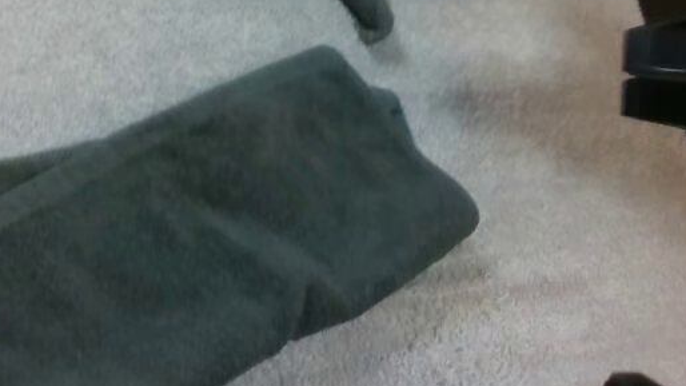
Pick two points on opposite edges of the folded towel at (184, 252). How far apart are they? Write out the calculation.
Physical span ≈ 13.6 cm
Edge pixels: (140, 123), (228, 380)
Span in the image = √((228 - 140)² + (380 - 123)²) = 272 px
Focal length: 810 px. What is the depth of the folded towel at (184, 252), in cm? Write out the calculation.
Distance from the camera = focal length · physical span / span in the image = 810 · 13.6 / 272 = 40.5 cm
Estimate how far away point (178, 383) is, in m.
0.369
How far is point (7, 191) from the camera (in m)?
0.366
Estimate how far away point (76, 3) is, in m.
0.426
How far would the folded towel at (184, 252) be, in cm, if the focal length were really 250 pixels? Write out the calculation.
Distance from the camera = focal length · physical span / span in the image = 250 · 13.6 / 272 = 12.5 cm
